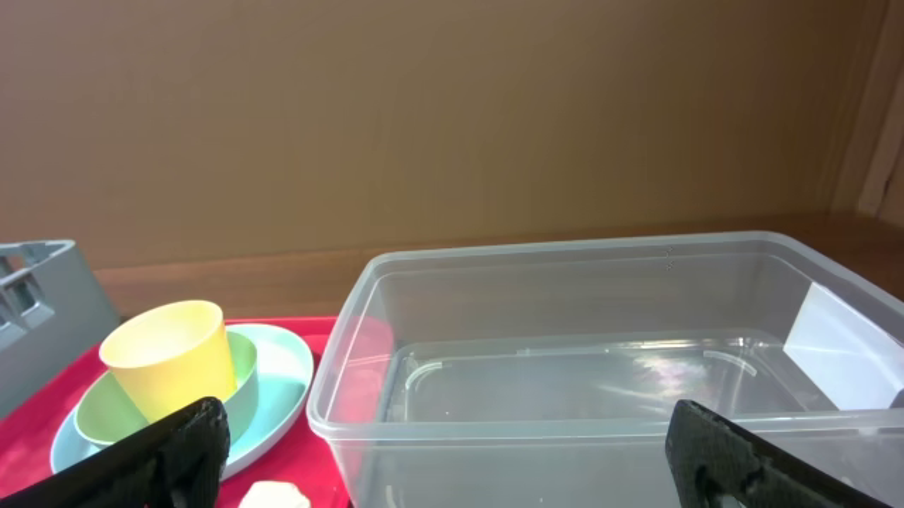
Is the plate at (x=284, y=353) rightward of where the gripper currently is? Return JSON.
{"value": false}

Please tell me the depth of the plate at (x=284, y=353) as seen from the camera. Measure in cm. Return JSON.
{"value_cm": 39.4}

Find: distance between gripper tips and the bowl at (x=110, y=418). Measure in cm. Return JSON.
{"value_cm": 32.6}

